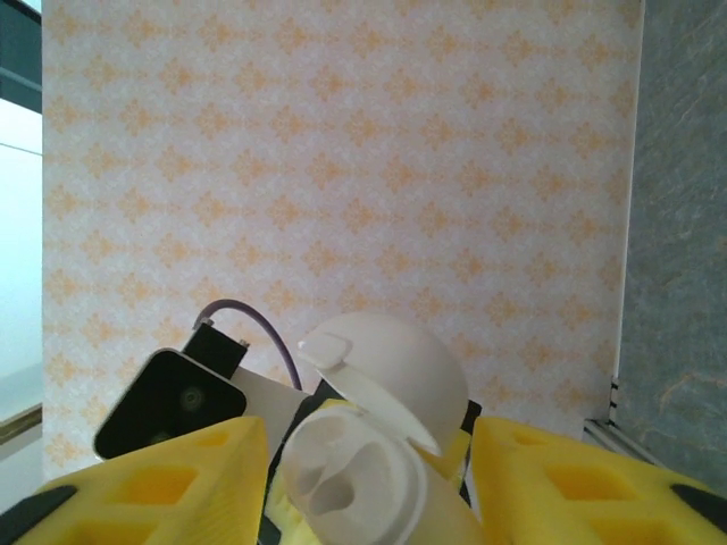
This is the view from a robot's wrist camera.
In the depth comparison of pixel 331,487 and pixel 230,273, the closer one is pixel 331,487.
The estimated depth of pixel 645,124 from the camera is 24 inches.
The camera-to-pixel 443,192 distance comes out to 29 inches.
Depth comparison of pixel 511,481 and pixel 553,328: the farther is pixel 553,328.
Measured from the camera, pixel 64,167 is 29 inches away.
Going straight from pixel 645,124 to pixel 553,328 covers 13 inches.
